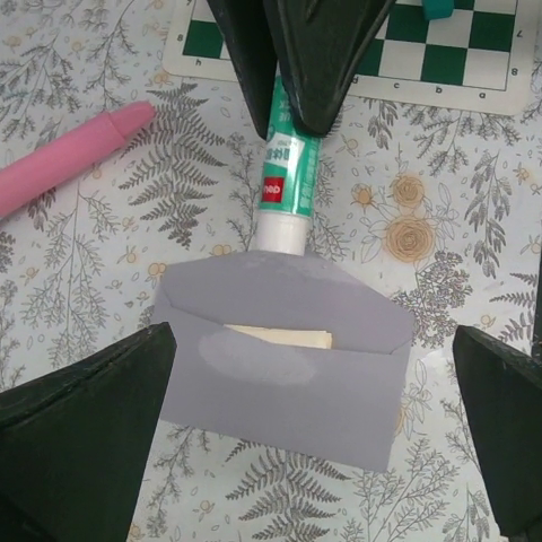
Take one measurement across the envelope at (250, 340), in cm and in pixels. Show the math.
Real span ≈ 21.9 cm
Edge pixels: (152, 317), (404, 378)
Span in the image = √((404 - 152)² + (378 - 317)²) = 259 px
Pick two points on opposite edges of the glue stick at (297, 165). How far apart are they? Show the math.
Real span ≈ 1.8 cm
Edge pixels: (264, 161), (317, 168)
Span in the image = √((317 - 264)² + (168 - 161)²) = 53 px
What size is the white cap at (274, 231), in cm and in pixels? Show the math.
Real span ≈ 1.7 cm
Edge pixels: (256, 229), (307, 236)
Span in the image = √((307 - 256)² + (236 - 229)²) = 51 px
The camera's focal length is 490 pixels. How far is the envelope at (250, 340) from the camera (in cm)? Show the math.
Distance from the camera = focal length · real span / span in the image = 490 · 21.9 / 259 = 41.4 cm
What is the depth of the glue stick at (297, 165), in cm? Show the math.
Distance from the camera = focal length · real span / span in the image = 490 · 1.8 / 53 = 16.6 cm
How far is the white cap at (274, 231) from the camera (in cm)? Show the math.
Distance from the camera = focal length · real span / span in the image = 490 · 1.7 / 51 = 16.3 cm
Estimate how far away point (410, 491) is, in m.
0.381
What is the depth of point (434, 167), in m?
0.418
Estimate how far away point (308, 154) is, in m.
0.164
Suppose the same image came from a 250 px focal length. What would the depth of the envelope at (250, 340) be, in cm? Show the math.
Distance from the camera = focal length · real span / span in the image = 250 · 21.9 / 259 = 21.1 cm
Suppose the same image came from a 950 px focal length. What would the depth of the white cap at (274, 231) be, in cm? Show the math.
Distance from the camera = focal length · real span / span in the image = 950 · 1.7 / 51 = 31.7 cm
